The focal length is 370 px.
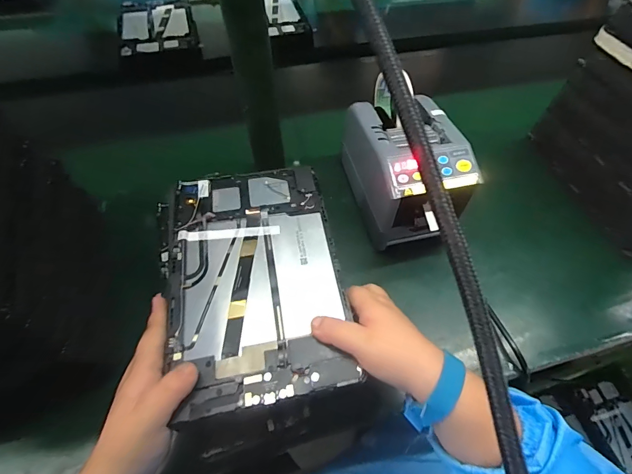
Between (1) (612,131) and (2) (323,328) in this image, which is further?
(1) (612,131)

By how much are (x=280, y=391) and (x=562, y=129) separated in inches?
21.19

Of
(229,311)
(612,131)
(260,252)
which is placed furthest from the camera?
(612,131)

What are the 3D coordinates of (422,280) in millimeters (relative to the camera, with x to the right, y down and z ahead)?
(132, 54, 448)

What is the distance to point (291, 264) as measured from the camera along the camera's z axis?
347mm

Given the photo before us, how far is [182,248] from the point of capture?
360 mm

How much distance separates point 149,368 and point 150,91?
0.572m

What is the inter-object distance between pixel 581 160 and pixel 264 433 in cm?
53.9

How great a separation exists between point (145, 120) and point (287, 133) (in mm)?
280

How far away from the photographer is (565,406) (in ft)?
2.864

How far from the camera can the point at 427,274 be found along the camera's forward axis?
45.1cm

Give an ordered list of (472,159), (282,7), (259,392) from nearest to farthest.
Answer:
(259,392), (472,159), (282,7)

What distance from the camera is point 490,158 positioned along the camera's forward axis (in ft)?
2.049

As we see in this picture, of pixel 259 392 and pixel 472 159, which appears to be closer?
pixel 259 392

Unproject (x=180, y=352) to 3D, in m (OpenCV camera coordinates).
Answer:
(-0.105, 0.091, 0.303)

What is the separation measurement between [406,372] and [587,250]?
1.304ft

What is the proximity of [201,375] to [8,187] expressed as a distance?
0.253 metres

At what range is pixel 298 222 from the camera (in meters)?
0.375

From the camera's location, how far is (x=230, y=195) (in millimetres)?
397

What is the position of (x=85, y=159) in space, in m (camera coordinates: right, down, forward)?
(-0.314, -0.106, 0.544)

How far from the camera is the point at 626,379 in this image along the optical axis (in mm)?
885

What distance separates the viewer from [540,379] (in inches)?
35.20

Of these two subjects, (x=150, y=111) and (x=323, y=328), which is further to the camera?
(x=150, y=111)
